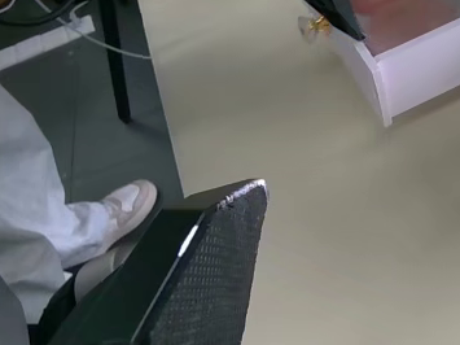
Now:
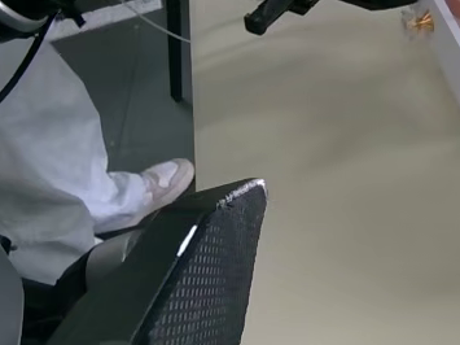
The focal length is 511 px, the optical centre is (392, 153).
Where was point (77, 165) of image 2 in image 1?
[32, 200]
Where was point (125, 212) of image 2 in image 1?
[90, 242]
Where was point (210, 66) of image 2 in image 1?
[172, 68]
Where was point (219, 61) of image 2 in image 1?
[180, 62]
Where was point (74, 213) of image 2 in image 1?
[37, 249]
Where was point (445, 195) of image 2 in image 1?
[428, 156]
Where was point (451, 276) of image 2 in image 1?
[448, 230]
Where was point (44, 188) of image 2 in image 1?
[2, 228]
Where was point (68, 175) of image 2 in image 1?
[25, 212]
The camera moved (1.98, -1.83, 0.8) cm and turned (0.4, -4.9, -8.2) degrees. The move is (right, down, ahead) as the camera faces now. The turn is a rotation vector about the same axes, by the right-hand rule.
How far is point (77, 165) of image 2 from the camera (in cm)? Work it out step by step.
In image 1: (32, 200)
Lens distortion: too large to triangulate
Estimated depth ≈ 91.9 cm
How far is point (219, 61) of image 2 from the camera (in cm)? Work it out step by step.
In image 1: (180, 62)
Lens distortion: small
Corrected for the turn = (180, 62) rotated by (-0.4, 4.9, 8.2) degrees = (244, 43)
Shift in x = 244 − 219 = 25 px
Pixels from centre = 244 − 392 = -148 px
Depth = (focal length × move right − pixels from centre × move ahead) / shift = (511 × 1.98 − (-148) × 0.8) / 25 = (1011.78 − (-118.4)) / 25 = 1130.18 / 25 = 45.2 cm
